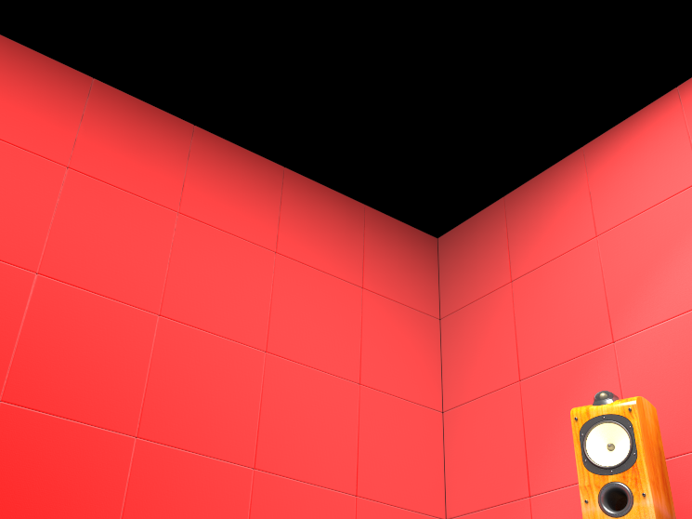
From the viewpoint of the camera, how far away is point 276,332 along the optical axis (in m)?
3.59

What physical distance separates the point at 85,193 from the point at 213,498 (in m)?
1.29

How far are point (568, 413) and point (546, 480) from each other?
28 cm

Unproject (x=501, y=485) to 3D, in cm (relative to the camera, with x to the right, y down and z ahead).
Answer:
(65, 95, 353)

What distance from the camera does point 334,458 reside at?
11.5ft

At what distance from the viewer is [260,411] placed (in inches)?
133

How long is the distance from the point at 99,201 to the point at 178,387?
2.69ft

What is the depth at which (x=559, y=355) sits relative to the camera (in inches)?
138

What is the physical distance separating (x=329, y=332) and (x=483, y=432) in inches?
32.1

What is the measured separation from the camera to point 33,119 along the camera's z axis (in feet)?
10.8

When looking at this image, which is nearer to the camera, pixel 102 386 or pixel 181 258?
pixel 102 386

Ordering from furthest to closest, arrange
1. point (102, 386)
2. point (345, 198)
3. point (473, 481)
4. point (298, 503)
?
point (345, 198)
point (473, 481)
point (298, 503)
point (102, 386)

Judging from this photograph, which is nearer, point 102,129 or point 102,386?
point 102,386

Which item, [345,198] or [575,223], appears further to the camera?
[345,198]

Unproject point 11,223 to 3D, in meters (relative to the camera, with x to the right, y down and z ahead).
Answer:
(-1.25, -0.13, 3.04)

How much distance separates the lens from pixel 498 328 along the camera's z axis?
3.88 m

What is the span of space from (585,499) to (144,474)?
1.51 metres

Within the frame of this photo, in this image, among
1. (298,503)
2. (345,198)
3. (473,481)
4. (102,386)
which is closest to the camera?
(102,386)

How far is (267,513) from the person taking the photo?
3204 mm

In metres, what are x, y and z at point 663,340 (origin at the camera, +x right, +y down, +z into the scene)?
(1.18, 0.30, 3.12)

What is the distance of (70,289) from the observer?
3079mm

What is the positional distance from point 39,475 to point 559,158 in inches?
104

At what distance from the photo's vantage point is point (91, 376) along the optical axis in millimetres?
2993
